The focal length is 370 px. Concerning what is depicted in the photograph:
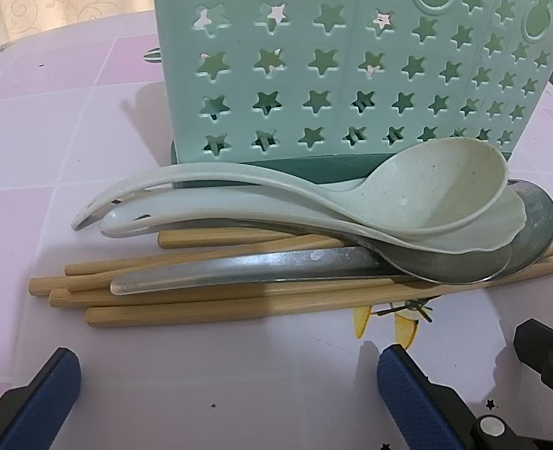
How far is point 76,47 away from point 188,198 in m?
0.283

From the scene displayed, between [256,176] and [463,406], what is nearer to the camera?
[463,406]

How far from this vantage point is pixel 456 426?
71 mm

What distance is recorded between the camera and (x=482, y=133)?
170mm

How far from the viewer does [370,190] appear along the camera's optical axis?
15.4 centimetres

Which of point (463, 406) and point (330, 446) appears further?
point (330, 446)

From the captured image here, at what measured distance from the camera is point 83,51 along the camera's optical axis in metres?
0.292

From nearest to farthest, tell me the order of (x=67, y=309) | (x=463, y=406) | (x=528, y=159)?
(x=463, y=406) < (x=67, y=309) < (x=528, y=159)

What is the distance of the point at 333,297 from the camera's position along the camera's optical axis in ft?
0.462

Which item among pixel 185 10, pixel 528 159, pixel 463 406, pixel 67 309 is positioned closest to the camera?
pixel 463 406

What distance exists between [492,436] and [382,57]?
13.0cm

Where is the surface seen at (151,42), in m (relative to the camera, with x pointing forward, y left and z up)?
(0.300, 0.111, 0.173)

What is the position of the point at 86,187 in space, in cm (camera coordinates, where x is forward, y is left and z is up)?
(17.8, 10.1, 2.2)

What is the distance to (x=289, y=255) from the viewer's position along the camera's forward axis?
14.2 cm

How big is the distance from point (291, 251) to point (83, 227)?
10.1 centimetres

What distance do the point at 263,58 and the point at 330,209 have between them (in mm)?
62

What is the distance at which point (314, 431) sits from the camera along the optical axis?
11.3cm

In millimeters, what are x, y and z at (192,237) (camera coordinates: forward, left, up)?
(153, 36, -5)

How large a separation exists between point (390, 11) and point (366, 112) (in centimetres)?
4.6

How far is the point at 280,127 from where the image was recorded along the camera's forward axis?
146 mm

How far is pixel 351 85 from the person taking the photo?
0.449ft

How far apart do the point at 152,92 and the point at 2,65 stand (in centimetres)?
22.4
